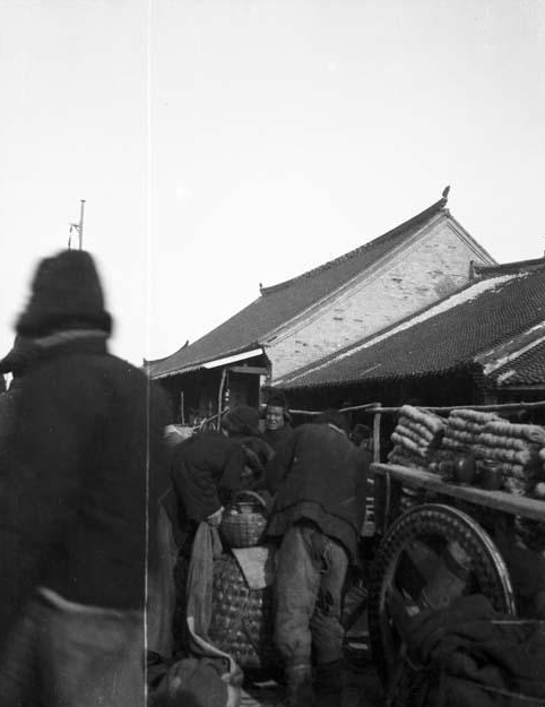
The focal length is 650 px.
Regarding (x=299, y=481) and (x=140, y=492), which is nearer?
(x=140, y=492)

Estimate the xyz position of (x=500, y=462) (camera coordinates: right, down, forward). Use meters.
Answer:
(1.36, 0.65, 3.89)

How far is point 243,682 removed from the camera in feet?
14.3

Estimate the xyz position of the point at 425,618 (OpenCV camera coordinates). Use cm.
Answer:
(71, 122, 301)

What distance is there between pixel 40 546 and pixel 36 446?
0.93 feet

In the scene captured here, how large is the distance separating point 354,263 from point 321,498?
22.1 metres

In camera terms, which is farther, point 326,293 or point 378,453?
point 326,293

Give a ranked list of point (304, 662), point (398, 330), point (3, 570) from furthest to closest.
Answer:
1. point (398, 330)
2. point (304, 662)
3. point (3, 570)

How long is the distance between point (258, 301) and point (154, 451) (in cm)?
3098

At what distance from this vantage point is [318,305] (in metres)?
20.1

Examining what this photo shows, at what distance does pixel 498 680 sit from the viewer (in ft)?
8.35

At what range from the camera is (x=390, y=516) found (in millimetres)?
4992

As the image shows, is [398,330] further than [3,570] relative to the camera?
Yes

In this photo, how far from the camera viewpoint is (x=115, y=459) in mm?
1966

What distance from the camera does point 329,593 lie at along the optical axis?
4241mm

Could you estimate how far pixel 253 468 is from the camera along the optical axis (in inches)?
241

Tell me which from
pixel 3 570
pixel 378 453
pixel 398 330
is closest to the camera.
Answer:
pixel 3 570

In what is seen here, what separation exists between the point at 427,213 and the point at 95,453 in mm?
21420

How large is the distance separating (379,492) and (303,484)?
4.15ft

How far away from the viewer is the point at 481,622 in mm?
2816

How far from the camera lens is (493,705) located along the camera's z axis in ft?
8.17

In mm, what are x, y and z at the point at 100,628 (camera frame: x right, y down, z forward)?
(-501, 799, 1894)

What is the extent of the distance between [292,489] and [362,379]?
906cm
